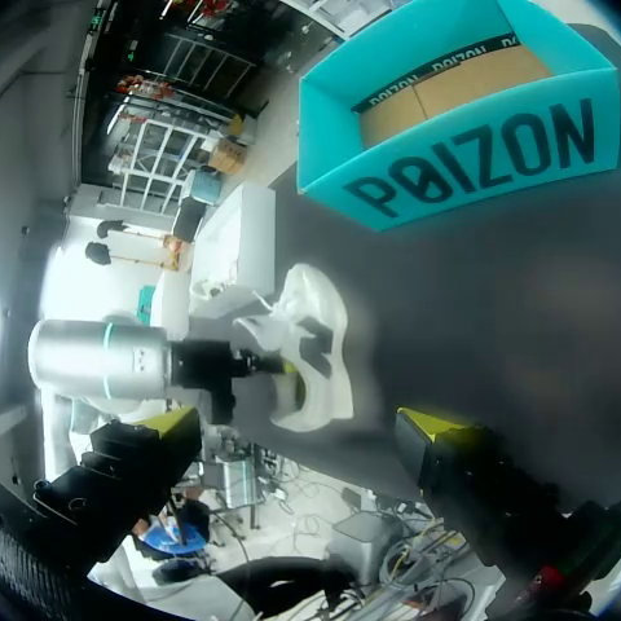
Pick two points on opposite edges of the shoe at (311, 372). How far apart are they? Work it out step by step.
Physical span ≈ 22.9 cm
Edge pixels: (282, 291), (329, 420)
Span in the image = sqrt((329 - 282)^2 + (420 - 291)^2) = 137 px
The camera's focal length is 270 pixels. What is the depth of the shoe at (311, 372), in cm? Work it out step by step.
Depth = focal length * physical span / span in the image = 270 * 22.9 / 137 = 45.1 cm
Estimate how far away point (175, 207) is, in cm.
438.5
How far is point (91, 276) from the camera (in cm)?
349.9
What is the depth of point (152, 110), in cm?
209.7
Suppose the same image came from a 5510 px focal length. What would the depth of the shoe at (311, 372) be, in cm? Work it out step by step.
Depth = focal length * physical span / span in the image = 5510 * 22.9 / 137 = 921.0 cm
